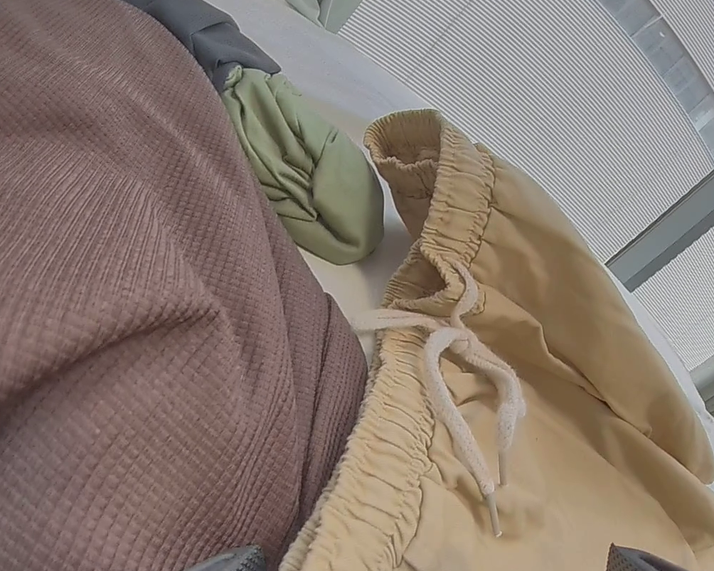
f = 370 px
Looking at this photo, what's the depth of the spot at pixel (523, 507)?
0.132 m
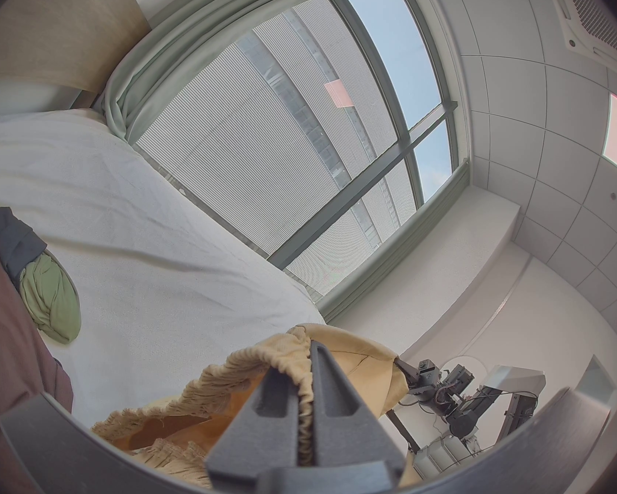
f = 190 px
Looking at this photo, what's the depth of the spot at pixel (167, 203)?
0.693 m
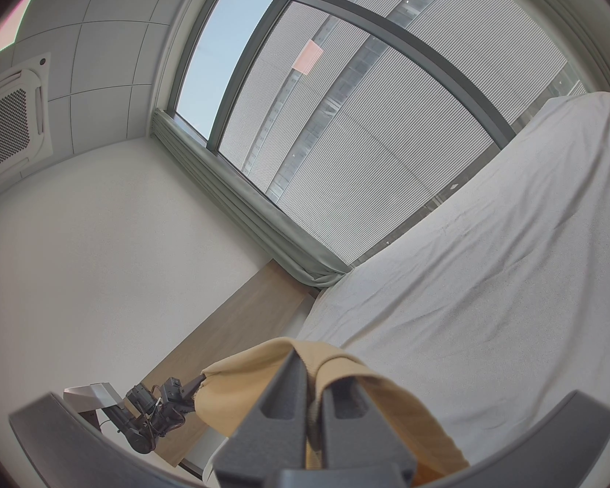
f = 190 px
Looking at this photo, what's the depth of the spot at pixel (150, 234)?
1.143 m
